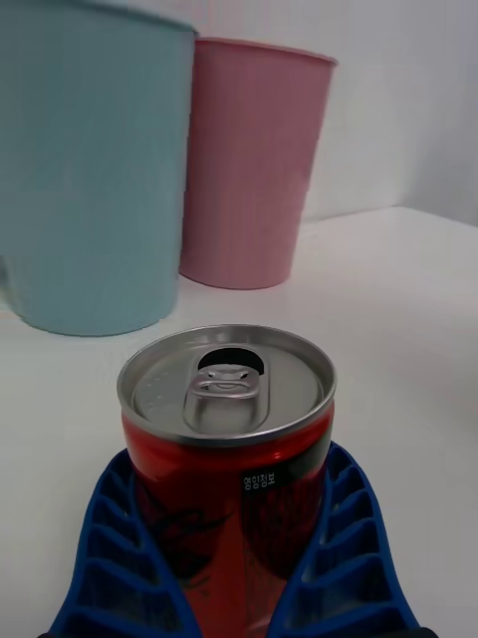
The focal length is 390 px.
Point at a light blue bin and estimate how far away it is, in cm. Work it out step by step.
Pixel: (94, 132)
Edges: (97, 6), (97, 335)
Span in pixels = 335 - 6 = 329 px
Real span ≈ 21.7 cm
Depth = focal length * real span / span in pixels = 390 * 21.7 / 329 = 25.7 cm
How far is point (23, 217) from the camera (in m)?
0.271
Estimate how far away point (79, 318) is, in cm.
31.1
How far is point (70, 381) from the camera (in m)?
0.275
